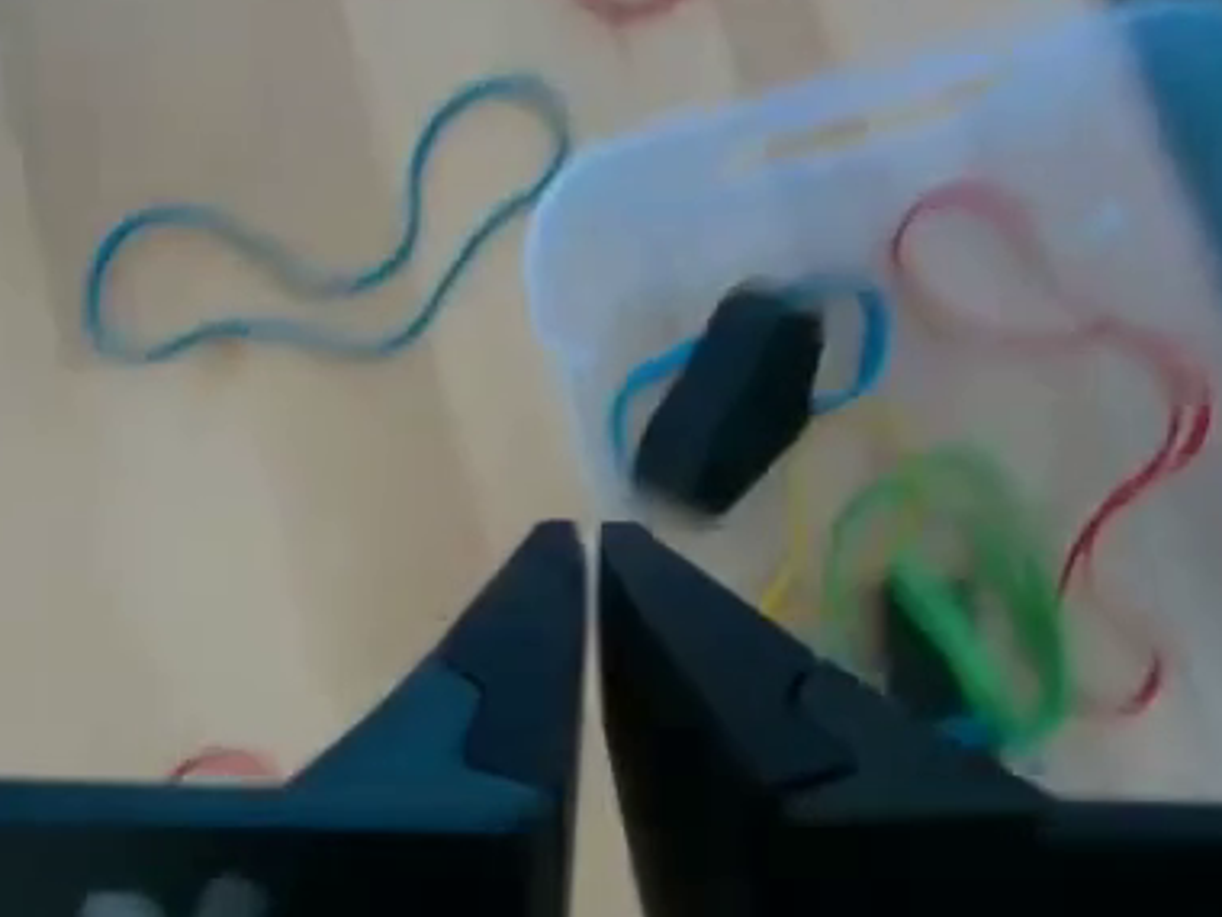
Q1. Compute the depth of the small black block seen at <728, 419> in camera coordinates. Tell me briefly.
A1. Depth: 21.8 cm.

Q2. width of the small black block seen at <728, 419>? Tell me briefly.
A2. Just about 4.9 cm.

